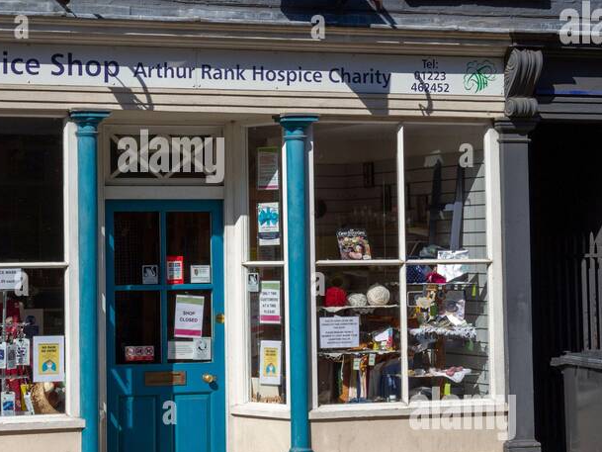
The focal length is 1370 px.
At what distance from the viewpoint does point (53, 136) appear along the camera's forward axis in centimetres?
1071

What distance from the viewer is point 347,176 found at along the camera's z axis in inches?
464

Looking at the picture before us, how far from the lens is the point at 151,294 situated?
1162cm

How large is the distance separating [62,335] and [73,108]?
1.79m

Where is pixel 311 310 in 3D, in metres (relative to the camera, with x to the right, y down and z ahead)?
(0.09, 0.70, 11.48)

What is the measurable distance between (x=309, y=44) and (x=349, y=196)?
4.57 ft

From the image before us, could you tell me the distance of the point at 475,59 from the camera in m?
11.9

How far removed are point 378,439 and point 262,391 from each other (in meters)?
1.04

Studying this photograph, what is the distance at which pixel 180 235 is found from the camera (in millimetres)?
11755

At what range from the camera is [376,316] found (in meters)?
11.8

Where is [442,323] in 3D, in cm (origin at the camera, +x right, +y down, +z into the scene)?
(122, 85, 1214)

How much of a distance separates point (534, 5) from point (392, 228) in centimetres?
237

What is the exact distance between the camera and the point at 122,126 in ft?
37.2

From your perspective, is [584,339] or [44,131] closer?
[44,131]

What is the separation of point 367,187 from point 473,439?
2.34 meters

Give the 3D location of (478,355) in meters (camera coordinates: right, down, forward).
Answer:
(1.54, 1.12, 12.13)

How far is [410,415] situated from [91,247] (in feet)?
10.2

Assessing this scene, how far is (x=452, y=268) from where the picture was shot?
12.1 metres

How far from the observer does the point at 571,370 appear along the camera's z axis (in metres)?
11.7

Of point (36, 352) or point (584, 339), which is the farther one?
point (584, 339)
